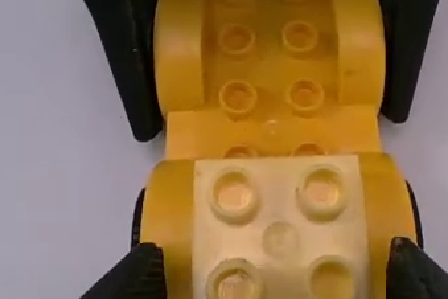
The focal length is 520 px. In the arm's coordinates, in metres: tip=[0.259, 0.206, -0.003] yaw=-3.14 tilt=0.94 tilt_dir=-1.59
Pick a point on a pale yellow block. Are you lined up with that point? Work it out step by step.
Pale yellow block: at (282, 241)
Going straight down, the gripper lands at: (274, 270)
Offset right in the picture ≈ 0.001 m
Offset up in the picture ≈ 0.005 m
Picture right, in the arm's axes = (cos(yaw), sin(yaw)) = (cos(-3.14), sin(-3.14)) = (-1.000, -0.002)
Picture up, in the arm's axes = (-sin(yaw), cos(yaw)) = (0.002, -1.000)
Move = offset right * picture right + offset up * picture up = 0.001 * (-1.000, -0.002) + 0.005 * (0.002, -1.000) = (-0.001, -0.005) m
Goal = tip + move = (0.259, 0.206) + (-0.001, -0.005) = (0.258, 0.201) m
Length of the move = sqrt((-0.001)^2 + (-0.005)^2) = 0.005 m
Lined up (within 0.02 m)? 0.005 < 0.02, so yes
